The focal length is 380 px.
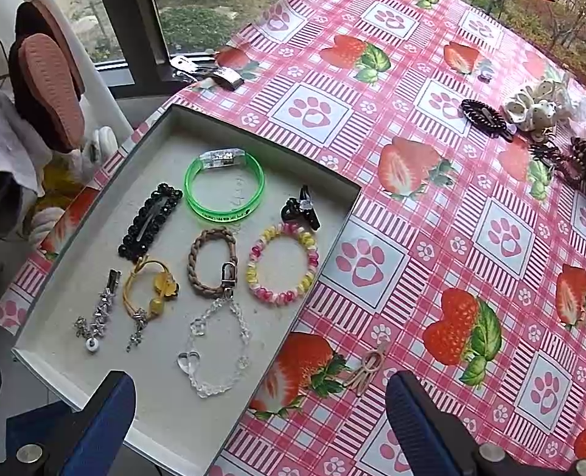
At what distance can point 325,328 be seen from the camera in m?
0.327

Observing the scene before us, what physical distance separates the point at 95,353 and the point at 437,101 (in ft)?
1.584

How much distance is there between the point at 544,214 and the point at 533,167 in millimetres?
68

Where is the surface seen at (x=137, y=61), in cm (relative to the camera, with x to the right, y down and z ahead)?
(-37.0, -44.7, 79.6)

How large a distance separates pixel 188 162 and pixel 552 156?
46.9 cm

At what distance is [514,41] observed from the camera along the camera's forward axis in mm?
517

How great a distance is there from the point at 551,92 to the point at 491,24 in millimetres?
213

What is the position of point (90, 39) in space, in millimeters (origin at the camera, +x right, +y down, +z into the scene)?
(-794, -842, 1212)

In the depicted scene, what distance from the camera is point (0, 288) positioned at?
0.825 m

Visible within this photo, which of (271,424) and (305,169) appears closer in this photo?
(271,424)

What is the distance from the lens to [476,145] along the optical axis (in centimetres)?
41.6

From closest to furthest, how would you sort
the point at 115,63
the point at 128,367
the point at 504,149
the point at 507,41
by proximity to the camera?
the point at 128,367 → the point at 504,149 → the point at 507,41 → the point at 115,63

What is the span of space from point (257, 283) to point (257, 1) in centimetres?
90.0

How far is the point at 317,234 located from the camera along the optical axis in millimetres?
353

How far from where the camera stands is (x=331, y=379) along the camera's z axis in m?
0.311

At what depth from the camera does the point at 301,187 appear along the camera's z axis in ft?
1.181

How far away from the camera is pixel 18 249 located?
0.881 meters

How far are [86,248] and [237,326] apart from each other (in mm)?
170

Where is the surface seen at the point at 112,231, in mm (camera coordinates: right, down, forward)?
(-178, -9, 340)

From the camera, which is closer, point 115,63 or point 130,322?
point 130,322

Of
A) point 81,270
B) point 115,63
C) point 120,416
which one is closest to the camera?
point 120,416

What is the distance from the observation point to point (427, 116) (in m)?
0.423
